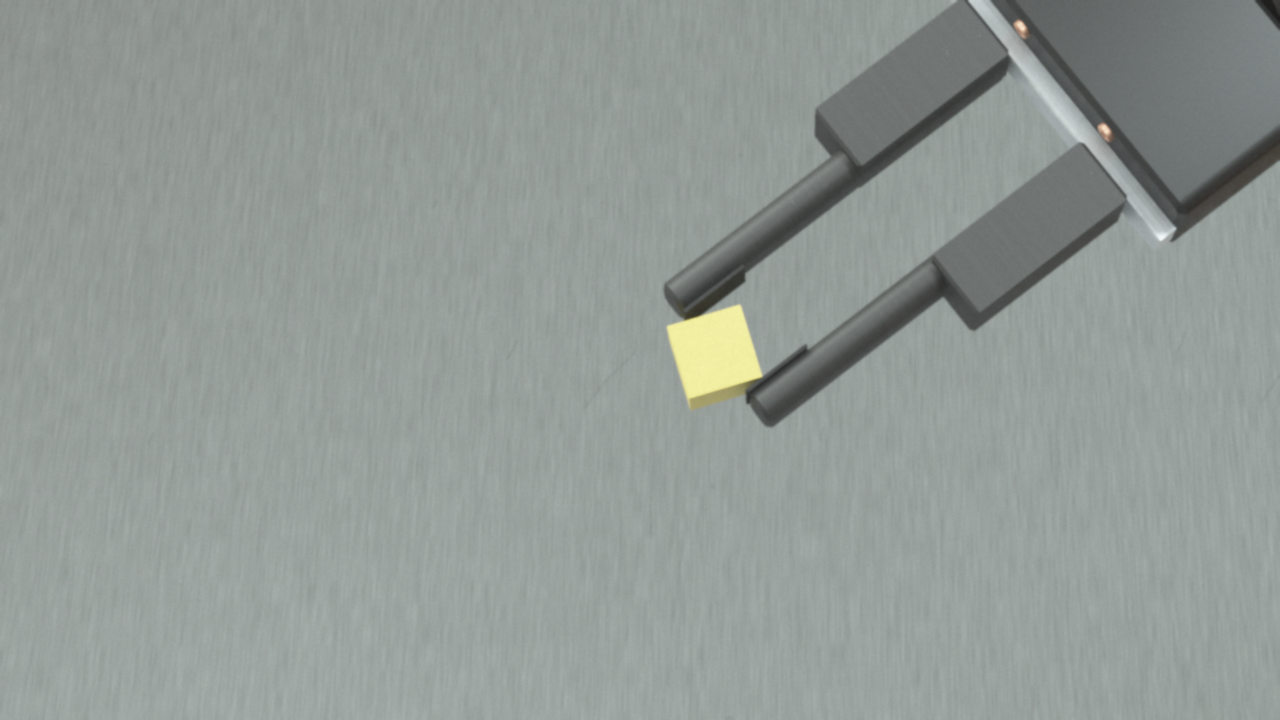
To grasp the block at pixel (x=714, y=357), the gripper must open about two centimetres.
